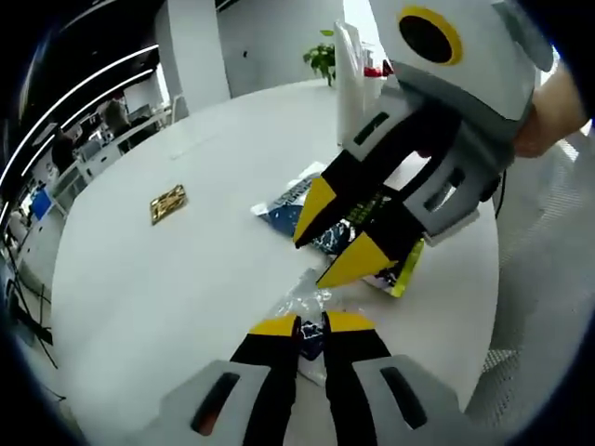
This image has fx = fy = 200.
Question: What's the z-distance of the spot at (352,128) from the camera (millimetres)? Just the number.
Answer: 205

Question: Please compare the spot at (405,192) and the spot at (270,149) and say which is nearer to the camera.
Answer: spot at (405,192)

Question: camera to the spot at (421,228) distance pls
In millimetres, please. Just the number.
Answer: 78

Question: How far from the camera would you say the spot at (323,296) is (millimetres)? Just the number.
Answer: 134

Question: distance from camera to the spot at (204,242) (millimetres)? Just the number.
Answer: 181

